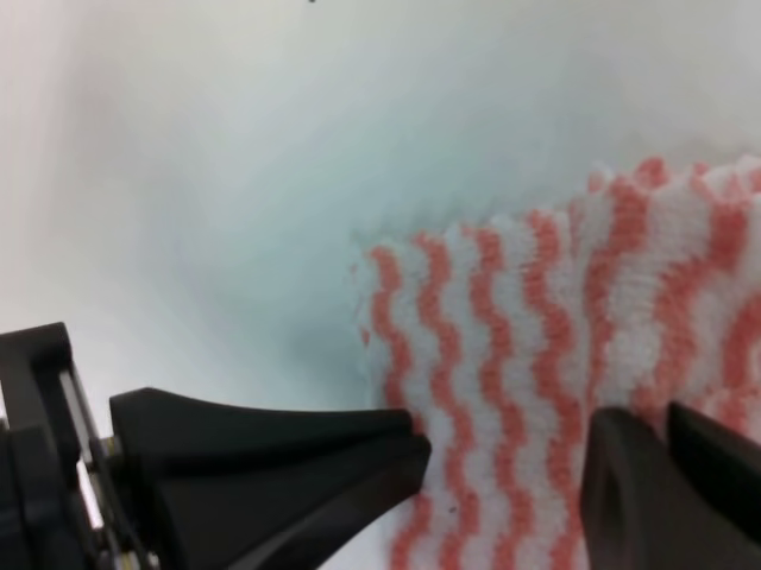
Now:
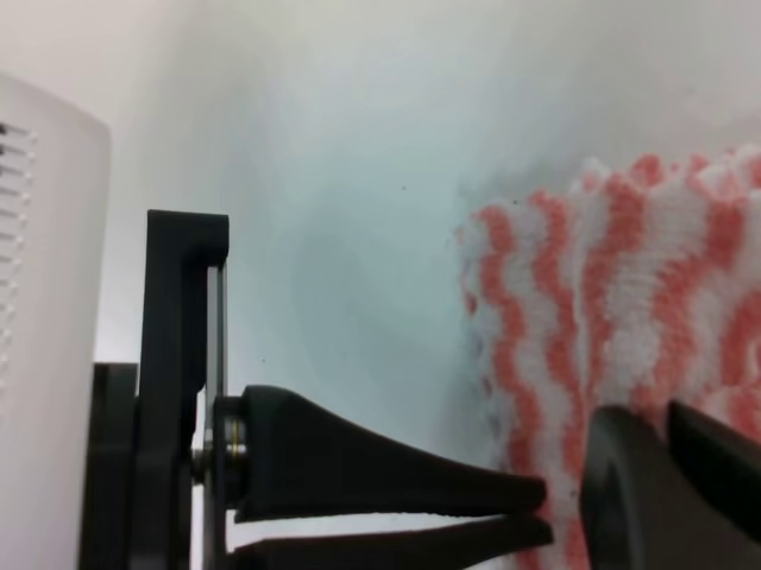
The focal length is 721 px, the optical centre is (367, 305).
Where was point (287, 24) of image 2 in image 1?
[194, 83]
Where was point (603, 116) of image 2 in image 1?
[474, 159]
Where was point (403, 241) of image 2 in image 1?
[310, 281]
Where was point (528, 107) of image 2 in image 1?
[410, 153]
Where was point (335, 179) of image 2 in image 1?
[246, 227]
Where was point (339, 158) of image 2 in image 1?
[248, 206]
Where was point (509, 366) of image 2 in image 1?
[393, 396]
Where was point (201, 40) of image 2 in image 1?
[117, 101]
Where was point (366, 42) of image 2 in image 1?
[265, 97]
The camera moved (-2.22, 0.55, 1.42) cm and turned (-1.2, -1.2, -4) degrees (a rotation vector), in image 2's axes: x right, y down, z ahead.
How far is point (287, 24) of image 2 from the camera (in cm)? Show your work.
Same point in image 1: (194, 83)
Lens distortion: small
Corrected for the turn = (194, 83) rotated by (1.2, 1.2, 4) degrees = (225, 56)
Shift in x = 225 - 287 = -62 px
Pixels from centre = 225 - 367 = -142 px
Depth = (focal length · move right - pixels from centre · move ahead) / shift = (721 · (-2.22) - (-142) · 1.42) / (-62) = (-1600.62 - (-201.64)) / (-62) = -1398.98 / (-62) = 22.6 cm
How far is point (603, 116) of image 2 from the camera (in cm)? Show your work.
Same point in image 1: (474, 159)
Lens distortion: small
Corrected for the turn = (474, 159) rotated by (1.2, 1.2, 4) degrees = (501, 151)
Shift in x = 501 - 603 = -102 px
Pixels from centre = 501 - 367 = 134 px
Depth = (focal length · move right - pixels from centre · move ahead) / shift = (721 · (-2.22) - 134 · 1.42) / (-102) = (-1600.62 - 190.28) / (-102) = -1790.9 / (-102) = 17.6 cm
